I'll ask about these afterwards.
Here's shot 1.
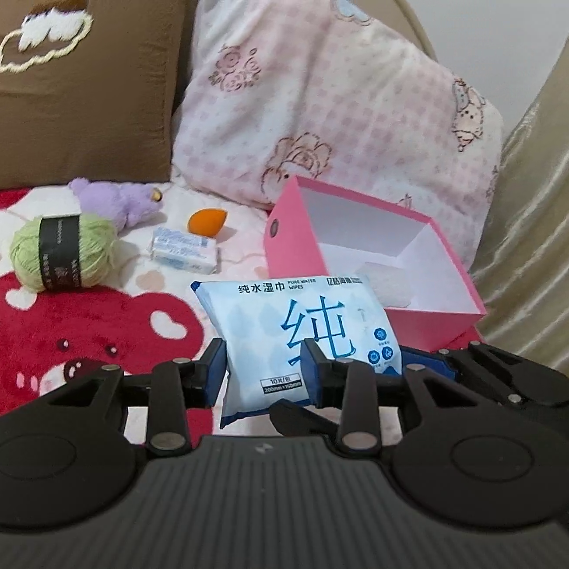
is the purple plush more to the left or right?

left

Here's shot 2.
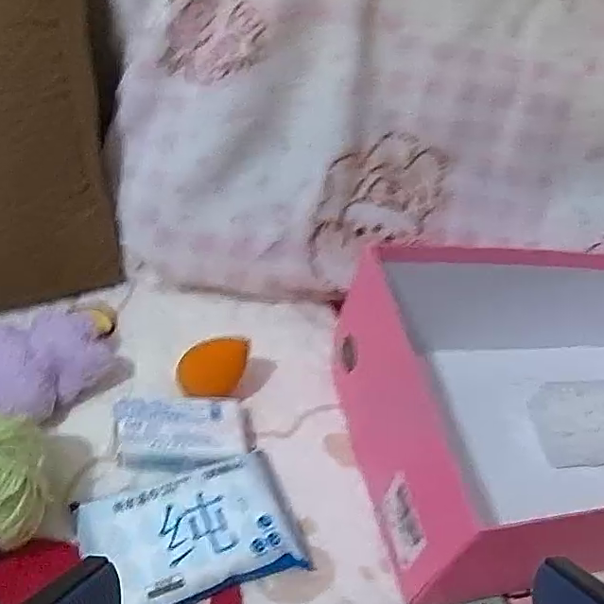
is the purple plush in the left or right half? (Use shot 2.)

left

